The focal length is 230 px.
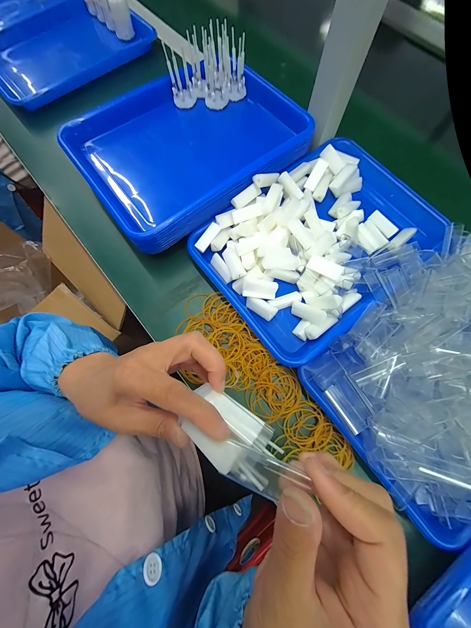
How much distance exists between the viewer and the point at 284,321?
333 mm

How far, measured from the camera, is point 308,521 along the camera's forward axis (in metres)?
0.108

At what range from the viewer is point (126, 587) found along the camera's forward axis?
0.597ft

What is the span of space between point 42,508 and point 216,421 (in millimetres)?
160

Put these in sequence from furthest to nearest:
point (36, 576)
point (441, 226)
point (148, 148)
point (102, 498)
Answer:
point (148, 148), point (441, 226), point (102, 498), point (36, 576)

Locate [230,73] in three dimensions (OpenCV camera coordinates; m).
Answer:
(-0.008, -0.407, 0.394)

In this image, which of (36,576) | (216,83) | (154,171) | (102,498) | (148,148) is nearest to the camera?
(36,576)

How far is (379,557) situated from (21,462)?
8.96 inches

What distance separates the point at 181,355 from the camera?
17.2 cm

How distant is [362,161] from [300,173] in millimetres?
113

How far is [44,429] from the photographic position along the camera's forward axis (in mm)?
191

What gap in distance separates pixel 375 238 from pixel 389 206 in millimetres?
73

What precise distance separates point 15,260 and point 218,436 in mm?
691

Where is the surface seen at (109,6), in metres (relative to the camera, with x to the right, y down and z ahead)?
(-0.254, -0.618, 0.468)

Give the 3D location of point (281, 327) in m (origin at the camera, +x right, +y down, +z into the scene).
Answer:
(0.065, 0.019, 0.332)

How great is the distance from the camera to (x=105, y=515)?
20.4 centimetres

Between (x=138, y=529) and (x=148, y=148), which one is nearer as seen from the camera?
(x=138, y=529)

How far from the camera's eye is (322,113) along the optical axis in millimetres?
349

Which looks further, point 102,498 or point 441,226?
point 441,226

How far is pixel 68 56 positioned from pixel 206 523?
3.281ft

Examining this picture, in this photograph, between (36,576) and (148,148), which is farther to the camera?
(148,148)

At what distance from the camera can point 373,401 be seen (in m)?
0.279

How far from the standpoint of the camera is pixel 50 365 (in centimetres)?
22.2
